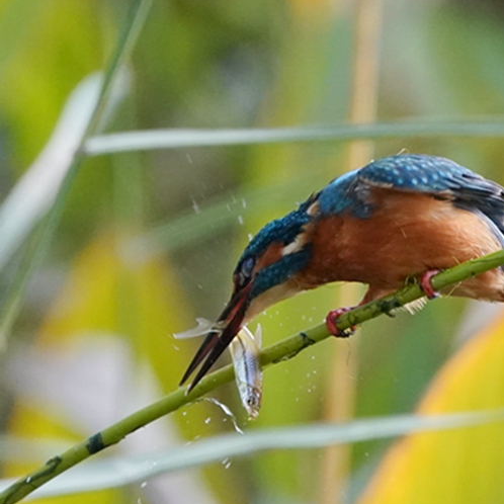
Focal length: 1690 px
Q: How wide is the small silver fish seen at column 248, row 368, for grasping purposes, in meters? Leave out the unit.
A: 0.008
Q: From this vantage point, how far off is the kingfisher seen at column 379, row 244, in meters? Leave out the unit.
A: 0.552
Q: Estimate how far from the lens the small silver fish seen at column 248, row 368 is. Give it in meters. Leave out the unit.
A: 0.531
